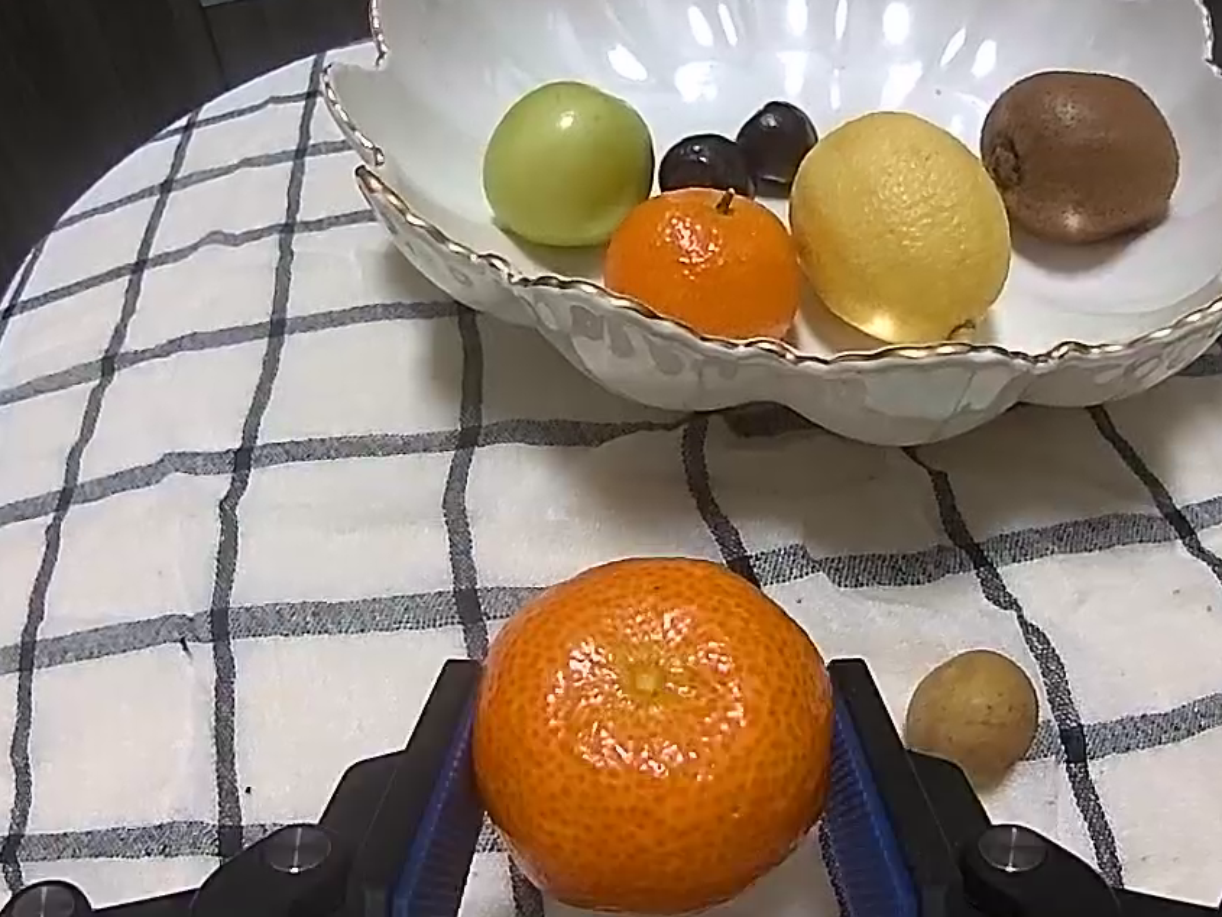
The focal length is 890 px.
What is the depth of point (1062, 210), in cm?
23.0
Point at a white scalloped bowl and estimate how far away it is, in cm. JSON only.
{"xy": [715, 12], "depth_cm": 32.7}
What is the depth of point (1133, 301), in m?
0.221
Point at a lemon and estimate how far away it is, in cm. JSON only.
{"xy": [898, 220], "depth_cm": 19.6}
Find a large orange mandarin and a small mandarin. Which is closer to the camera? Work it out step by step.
Large orange mandarin: pixel (650, 742), depth ~ 9.1 cm
Small mandarin: pixel (706, 259), depth ~ 19.9 cm
Depths: 9.1 < 19.9
Closer: large orange mandarin
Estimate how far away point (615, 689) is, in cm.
9.6
